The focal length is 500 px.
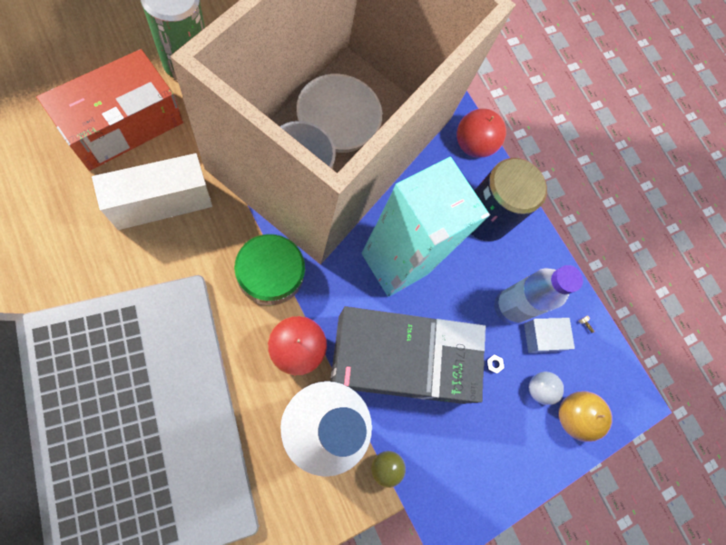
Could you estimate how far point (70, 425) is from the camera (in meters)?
0.55

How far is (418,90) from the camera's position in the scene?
491mm

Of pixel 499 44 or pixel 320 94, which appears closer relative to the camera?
pixel 320 94

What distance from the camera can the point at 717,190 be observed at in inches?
66.75

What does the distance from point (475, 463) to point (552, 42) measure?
5.341 feet

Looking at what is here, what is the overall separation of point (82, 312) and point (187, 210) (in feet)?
0.56

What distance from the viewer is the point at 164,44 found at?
626mm

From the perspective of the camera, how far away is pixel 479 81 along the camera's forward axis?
5.462ft

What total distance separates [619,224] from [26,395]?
160.2 cm

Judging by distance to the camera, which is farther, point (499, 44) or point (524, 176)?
point (499, 44)

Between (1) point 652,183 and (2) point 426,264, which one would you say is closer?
(2) point 426,264

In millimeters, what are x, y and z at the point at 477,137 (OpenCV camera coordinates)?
(156, -183, 686)

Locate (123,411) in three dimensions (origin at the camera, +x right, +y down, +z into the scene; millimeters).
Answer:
(-266, 155, 561)

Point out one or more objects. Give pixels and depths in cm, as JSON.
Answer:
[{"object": "bottle", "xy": [332, 429], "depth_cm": 31.5}, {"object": "bowl", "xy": [341, 110], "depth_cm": 71.7}, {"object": "box", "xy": [112, 109], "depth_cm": 60.1}, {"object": "can", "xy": [509, 197], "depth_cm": 60.2}]

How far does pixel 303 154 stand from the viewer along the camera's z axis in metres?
0.45

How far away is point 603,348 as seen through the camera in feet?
2.25

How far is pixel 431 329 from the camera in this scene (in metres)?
0.59

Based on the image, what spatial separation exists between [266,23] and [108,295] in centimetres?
35.6
